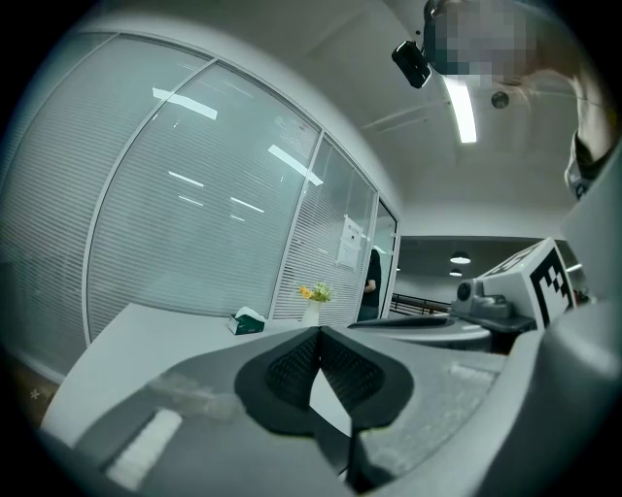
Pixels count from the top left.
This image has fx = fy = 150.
- camera to the spot at (391, 252) distance pls
1. 6.72 m
2. 2.24 m
3. 3.88 m
4. 11.66 m
- 2
- Which sits in front relative to the camera, the spot at (349, 303) or the spot at (374, 233)?
1. the spot at (374, 233)
2. the spot at (349, 303)
- 2
- How far off is the spot at (258, 309) from whoever took this picture?
1. 0.83 m
2. 1.42 m
- 1
